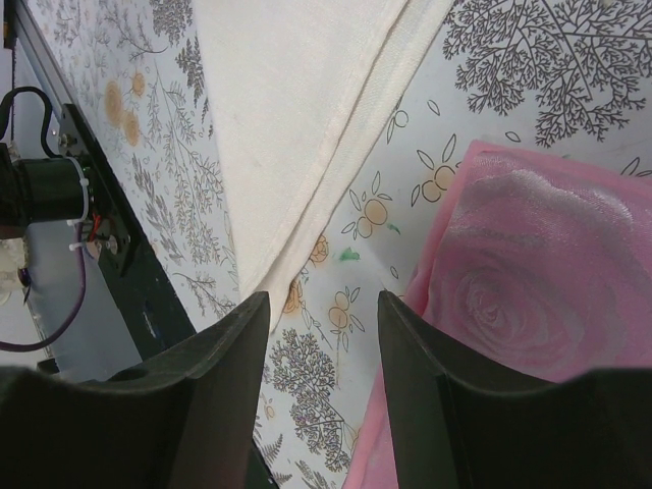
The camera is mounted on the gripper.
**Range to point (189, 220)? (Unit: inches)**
11.6 in

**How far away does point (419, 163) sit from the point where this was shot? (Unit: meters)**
0.163 m

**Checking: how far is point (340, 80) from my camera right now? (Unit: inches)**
7.2 in

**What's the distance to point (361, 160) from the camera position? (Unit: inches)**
7.2 in

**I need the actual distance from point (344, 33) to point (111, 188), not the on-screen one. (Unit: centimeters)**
30.2 cm

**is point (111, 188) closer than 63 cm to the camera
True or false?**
true

